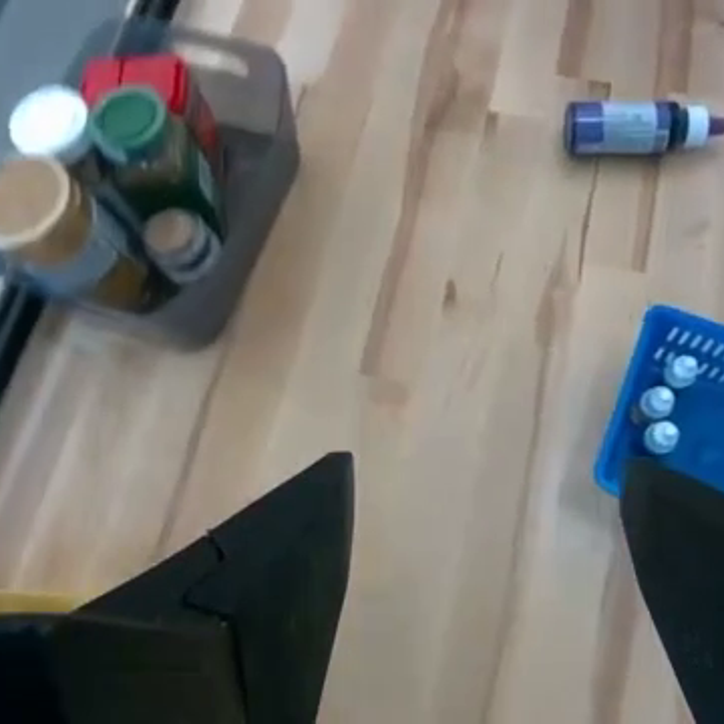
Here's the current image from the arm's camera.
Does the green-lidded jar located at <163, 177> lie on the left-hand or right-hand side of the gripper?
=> left
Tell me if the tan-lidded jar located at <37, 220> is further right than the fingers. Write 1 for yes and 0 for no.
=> 0
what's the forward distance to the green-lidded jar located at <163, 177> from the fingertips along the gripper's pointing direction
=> About 11.9 inches along the axis.
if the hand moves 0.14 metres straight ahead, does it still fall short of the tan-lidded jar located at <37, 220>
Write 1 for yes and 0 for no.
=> 1
